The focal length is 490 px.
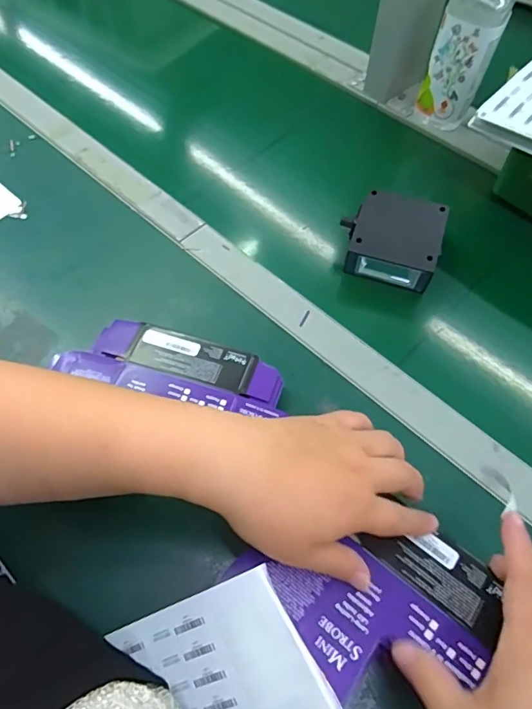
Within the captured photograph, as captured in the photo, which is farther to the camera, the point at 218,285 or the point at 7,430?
the point at 218,285

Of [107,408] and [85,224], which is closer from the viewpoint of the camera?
[107,408]

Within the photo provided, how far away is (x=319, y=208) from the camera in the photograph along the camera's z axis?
165.0 centimetres

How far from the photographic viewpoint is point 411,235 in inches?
18.72

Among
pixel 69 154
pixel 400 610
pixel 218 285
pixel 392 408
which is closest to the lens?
pixel 400 610

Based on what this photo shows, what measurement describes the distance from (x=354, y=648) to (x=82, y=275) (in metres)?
0.41

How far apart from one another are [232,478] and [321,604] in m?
0.11

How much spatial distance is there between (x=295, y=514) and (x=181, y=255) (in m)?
0.33

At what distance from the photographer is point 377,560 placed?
31.8 cm

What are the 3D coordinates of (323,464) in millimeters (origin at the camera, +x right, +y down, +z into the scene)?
(33, 64, 284)

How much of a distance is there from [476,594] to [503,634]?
5.8 centimetres

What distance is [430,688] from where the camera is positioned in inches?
10.24

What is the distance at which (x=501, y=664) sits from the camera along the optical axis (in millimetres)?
248

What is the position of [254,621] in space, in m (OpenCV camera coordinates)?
(-0.007, 0.156, 0.285)

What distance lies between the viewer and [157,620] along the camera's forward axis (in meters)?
0.32

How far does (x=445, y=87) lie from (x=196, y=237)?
34.0 centimetres

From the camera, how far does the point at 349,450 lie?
0.982 feet

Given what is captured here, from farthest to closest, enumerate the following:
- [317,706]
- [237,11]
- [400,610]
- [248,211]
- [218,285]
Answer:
1. [248,211]
2. [237,11]
3. [218,285]
4. [400,610]
5. [317,706]

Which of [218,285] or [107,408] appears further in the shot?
[218,285]

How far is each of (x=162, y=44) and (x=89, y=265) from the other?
0.82 meters

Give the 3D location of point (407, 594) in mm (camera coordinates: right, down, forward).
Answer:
(89, 152, 309)

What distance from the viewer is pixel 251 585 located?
11.28 inches

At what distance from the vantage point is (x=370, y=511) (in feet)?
0.96
